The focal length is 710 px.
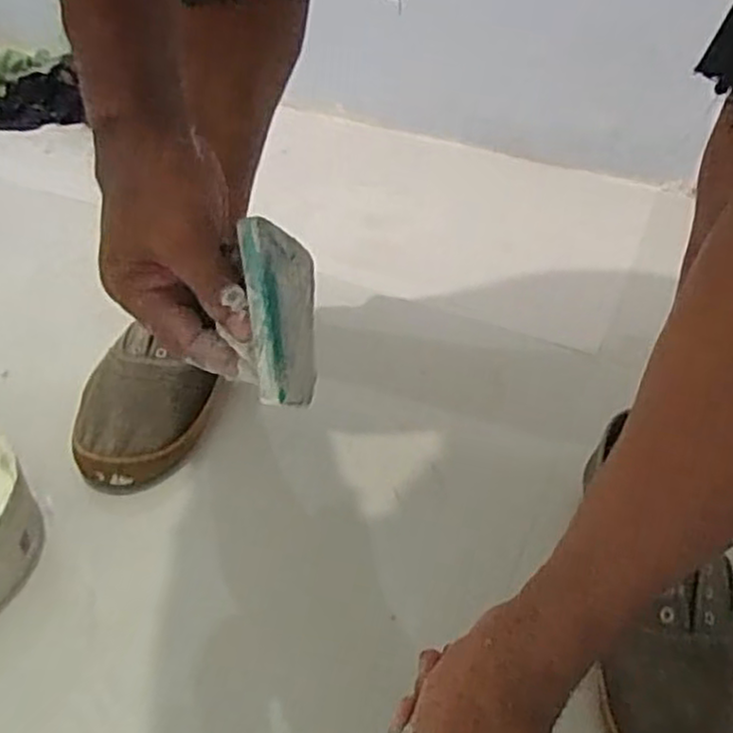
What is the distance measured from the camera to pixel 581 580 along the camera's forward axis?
0.296 metres

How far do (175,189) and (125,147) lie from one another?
1.23 inches

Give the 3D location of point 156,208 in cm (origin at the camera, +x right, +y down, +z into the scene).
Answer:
(-10.9, -8.1, 39.6)

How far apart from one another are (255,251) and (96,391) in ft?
1.003

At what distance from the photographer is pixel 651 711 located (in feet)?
1.364

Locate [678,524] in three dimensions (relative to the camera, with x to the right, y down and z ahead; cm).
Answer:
(12.6, 6.4, 27.3)

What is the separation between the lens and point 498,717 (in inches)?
12.00

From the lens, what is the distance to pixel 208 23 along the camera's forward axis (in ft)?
1.661

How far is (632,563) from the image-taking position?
0.280 meters

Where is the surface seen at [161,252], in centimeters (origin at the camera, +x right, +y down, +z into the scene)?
(-10.8, -5.9, 39.9)

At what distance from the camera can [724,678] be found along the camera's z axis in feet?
1.398

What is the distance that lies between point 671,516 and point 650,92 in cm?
87.7

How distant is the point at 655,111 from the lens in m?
0.997

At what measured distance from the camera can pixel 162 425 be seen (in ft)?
1.990

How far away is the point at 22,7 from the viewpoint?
148.7cm
